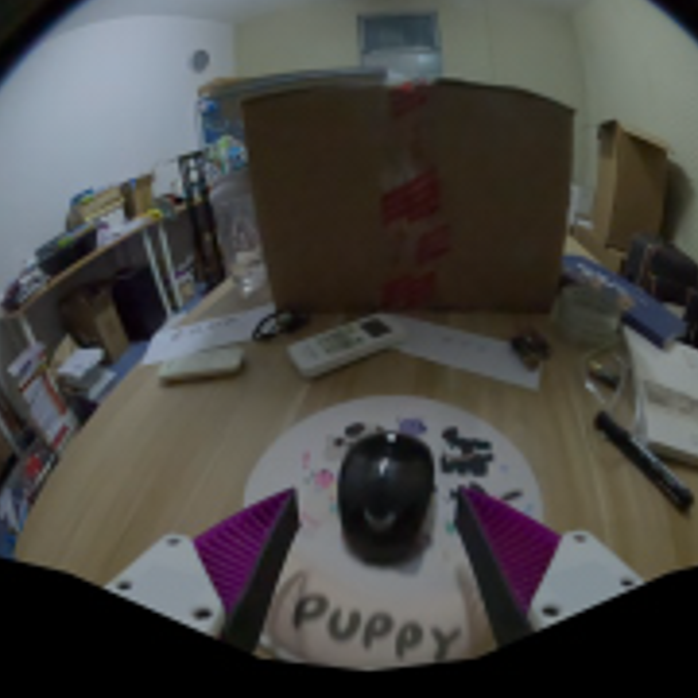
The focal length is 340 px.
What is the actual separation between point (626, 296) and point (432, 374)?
40.7cm

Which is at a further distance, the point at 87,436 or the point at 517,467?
the point at 87,436

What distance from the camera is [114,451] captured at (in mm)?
294

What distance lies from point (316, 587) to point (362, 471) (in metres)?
0.09

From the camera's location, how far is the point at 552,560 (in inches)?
2.96

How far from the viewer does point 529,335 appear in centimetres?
37.3

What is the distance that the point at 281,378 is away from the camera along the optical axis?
37.7 cm

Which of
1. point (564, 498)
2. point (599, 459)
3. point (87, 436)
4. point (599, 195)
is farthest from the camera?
point (599, 195)

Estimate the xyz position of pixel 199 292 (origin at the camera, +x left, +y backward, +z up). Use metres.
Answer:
(1.174, -2.460, 0.448)

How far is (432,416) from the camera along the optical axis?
301mm

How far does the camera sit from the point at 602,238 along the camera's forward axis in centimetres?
158.3

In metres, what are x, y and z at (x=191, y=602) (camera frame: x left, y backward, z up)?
(0.043, -0.062, -0.066)

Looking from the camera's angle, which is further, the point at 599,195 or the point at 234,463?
the point at 599,195

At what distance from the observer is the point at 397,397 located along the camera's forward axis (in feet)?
1.08

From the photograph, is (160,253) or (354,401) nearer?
(354,401)

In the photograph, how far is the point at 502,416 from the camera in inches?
11.55

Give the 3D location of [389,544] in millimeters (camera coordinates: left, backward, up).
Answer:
(-24, -187, -123)

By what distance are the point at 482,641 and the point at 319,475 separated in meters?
0.18

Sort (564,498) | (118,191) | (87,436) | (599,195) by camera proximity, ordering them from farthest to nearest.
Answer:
(118,191) > (599,195) > (87,436) > (564,498)

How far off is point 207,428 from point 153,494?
0.09 m

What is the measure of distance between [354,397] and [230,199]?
390 mm

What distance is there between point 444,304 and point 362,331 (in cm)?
13.3

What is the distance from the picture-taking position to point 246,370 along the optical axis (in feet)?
1.30
